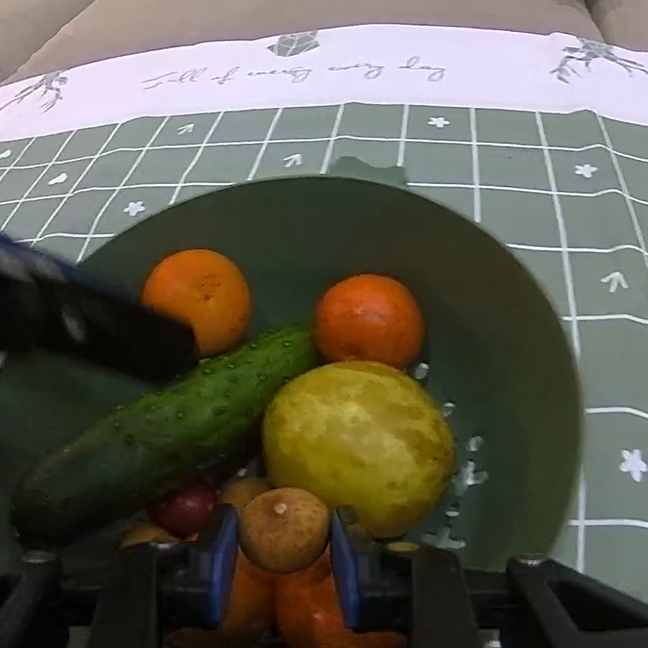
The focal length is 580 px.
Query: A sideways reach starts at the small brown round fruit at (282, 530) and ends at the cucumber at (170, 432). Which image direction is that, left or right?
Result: Left.
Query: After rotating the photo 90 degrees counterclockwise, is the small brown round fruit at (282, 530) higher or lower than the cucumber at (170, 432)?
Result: Higher.
